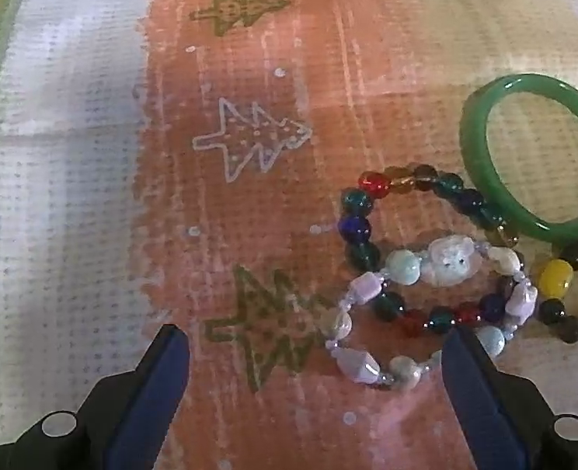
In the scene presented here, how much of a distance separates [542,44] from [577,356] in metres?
0.139

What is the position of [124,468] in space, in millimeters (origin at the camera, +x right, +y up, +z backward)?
(-29, -41, -74)

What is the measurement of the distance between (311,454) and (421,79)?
143mm

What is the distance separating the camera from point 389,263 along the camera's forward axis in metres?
0.147

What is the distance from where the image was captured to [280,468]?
5.03 inches

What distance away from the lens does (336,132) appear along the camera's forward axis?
16.9 centimetres

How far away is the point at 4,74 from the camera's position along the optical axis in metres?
0.171

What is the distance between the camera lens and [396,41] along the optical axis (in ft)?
0.604

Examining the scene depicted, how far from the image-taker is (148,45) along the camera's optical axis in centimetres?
17.9

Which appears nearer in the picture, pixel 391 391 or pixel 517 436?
pixel 517 436

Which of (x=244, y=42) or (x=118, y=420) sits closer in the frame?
(x=118, y=420)

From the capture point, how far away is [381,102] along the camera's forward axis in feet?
0.571

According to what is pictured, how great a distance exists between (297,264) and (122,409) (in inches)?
3.22

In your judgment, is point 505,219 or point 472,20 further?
point 472,20

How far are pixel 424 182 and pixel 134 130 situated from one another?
10.6 centimetres

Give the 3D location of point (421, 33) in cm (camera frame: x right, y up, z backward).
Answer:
(5.6, 8.6, -18.6)

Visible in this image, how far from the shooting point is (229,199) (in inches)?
6.23

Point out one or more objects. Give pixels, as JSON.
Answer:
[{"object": "green bangle", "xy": [539, 157]}, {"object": "dark multicoloured bead bracelet", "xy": [360, 212]}, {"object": "pale stone bracelet", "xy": [423, 308]}]
